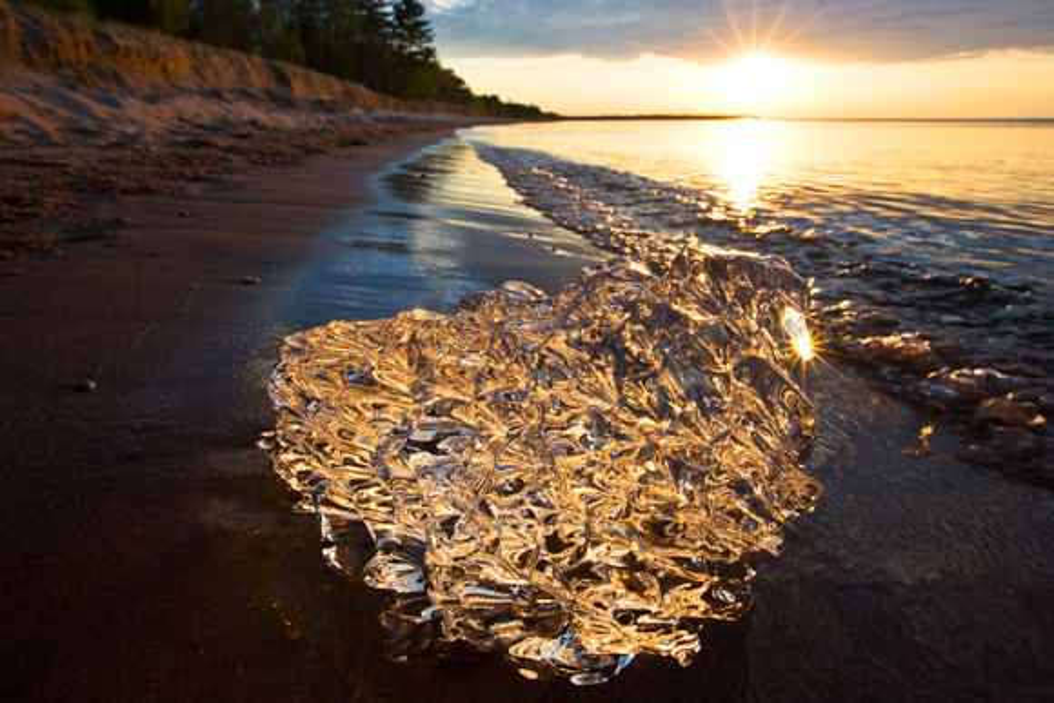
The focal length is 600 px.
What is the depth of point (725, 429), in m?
0.44
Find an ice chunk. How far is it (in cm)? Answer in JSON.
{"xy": [558, 456], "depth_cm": 42.9}
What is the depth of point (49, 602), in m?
0.41
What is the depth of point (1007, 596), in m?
0.43
